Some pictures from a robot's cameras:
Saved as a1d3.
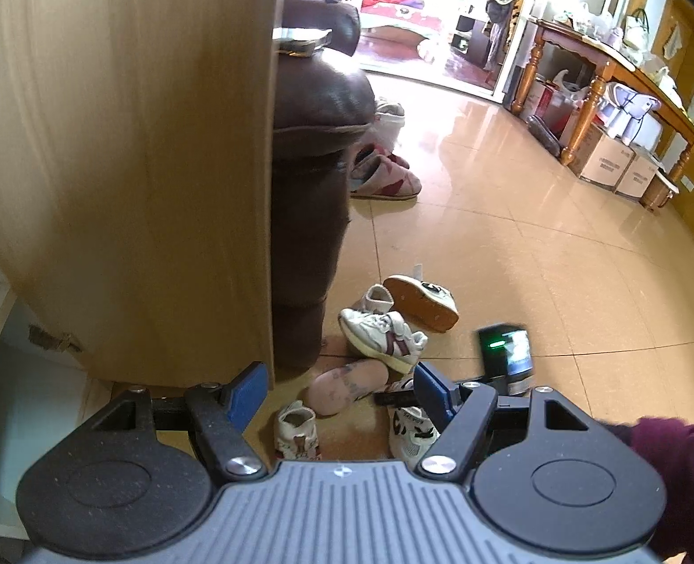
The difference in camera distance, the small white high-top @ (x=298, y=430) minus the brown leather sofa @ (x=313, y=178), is 19.6 cm.
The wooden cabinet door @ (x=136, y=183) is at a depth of 17.3 cm.
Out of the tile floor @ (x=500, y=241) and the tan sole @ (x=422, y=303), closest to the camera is the tan sole.
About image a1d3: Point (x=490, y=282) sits 76.1 cm from the camera.
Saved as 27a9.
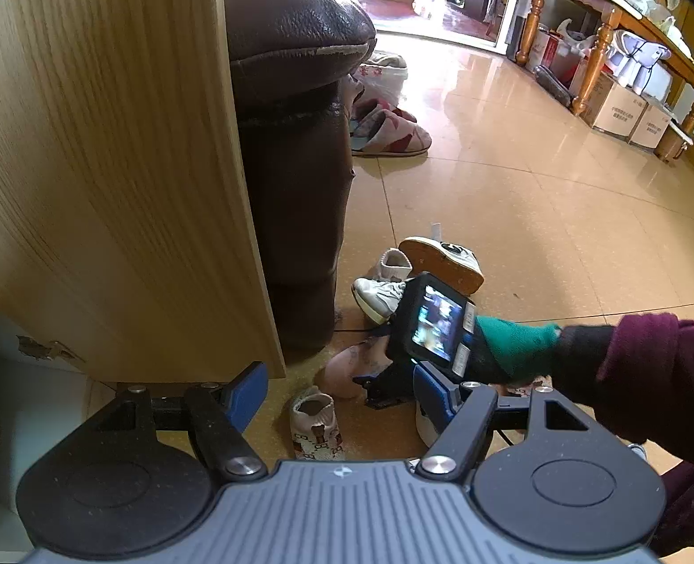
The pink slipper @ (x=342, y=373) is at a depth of 44.6 cm.
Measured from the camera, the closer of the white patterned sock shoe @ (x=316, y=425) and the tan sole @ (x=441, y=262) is the white patterned sock shoe.
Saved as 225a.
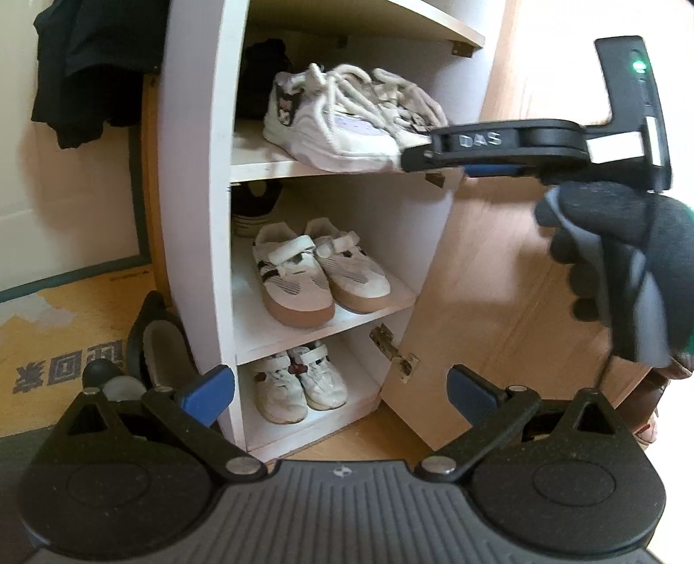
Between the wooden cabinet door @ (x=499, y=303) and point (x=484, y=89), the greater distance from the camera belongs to the wooden cabinet door @ (x=499, y=303).
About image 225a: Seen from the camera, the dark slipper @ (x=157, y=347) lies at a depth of 50.2 cm.
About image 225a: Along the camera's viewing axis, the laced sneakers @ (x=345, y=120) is 22.0 cm out.
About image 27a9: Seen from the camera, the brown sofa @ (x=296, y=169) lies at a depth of 19.5 cm.
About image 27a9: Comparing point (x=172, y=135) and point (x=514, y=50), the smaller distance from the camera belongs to point (x=172, y=135).
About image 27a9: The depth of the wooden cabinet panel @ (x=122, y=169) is 12.5 cm.
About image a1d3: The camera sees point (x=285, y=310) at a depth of 39.8 cm.
